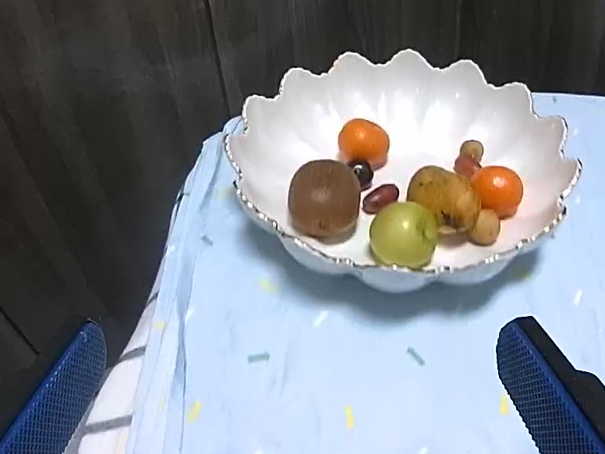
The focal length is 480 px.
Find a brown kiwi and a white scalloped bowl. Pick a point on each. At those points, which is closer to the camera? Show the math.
Brown kiwi: at (324, 198), depth ≈ 34.2 cm
White scalloped bowl: at (408, 99), depth ≈ 47.0 cm
Compare the depths: 34.2 < 47.0
Closer to the camera: brown kiwi
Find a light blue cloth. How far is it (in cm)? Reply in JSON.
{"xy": [385, 434], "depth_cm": 25.0}
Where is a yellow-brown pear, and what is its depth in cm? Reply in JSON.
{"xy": [444, 196], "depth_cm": 33.4}
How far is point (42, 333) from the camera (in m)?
0.602
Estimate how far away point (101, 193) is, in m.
0.560
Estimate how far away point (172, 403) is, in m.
0.272
